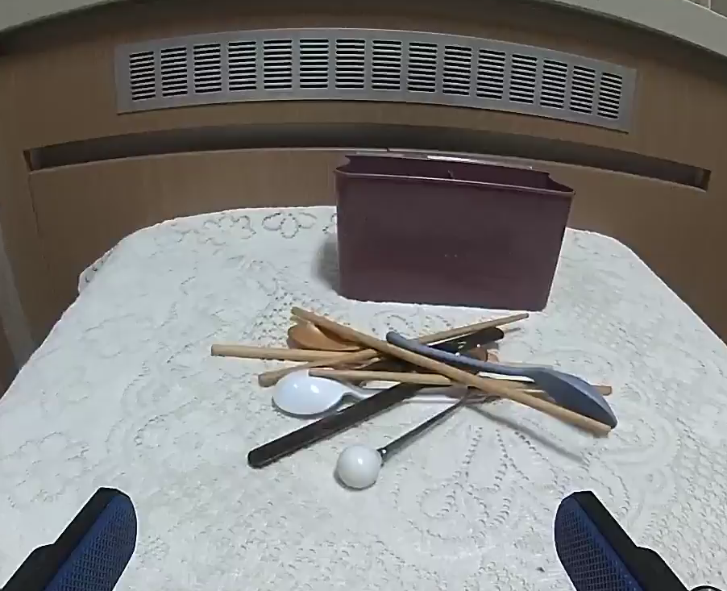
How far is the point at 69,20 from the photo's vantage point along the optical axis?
427mm

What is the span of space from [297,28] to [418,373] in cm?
37.6

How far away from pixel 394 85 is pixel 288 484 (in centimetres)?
41.7

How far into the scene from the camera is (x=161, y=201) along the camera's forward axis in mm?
539

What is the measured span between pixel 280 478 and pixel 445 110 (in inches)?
16.55

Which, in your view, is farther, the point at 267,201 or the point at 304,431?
the point at 267,201

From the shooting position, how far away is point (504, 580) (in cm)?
18.7

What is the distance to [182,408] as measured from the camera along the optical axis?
0.280 metres

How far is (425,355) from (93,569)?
24.9cm

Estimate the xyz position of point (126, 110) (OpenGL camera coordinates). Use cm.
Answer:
(-26.1, 21.4, -48.4)

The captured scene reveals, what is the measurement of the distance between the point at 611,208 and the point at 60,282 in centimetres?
72.0

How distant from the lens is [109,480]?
8.83 inches

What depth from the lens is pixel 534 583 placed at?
0.605 feet

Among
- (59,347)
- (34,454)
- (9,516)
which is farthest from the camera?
(59,347)

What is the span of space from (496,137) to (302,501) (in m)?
0.453

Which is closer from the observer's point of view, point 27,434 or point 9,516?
point 9,516

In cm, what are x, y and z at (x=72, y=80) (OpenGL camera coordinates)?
(-32.7, 25.6, -45.9)

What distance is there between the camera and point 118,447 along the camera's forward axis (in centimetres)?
24.6

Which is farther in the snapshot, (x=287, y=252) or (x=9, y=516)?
(x=287, y=252)

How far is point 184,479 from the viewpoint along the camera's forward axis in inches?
9.12

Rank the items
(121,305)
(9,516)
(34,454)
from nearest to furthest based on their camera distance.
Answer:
(9,516), (34,454), (121,305)

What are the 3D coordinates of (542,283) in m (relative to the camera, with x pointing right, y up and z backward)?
(0.147, 0.012, -0.391)

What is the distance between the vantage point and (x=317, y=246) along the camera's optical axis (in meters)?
0.498
